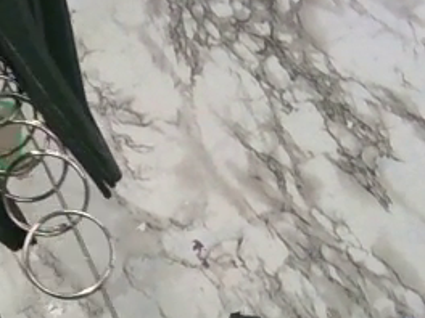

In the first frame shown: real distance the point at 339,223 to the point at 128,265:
18 cm.
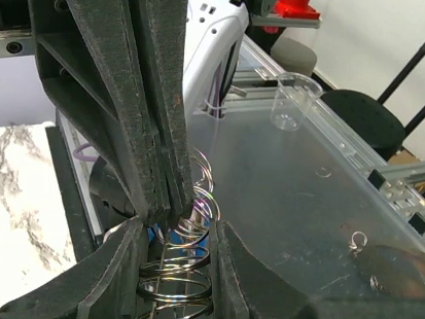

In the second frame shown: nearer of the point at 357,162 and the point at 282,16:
The point at 357,162.
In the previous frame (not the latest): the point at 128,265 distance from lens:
47 cm.
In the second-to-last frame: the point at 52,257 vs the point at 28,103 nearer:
The point at 28,103.
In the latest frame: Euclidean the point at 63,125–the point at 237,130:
32 cm.
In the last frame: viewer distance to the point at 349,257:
60 cm.
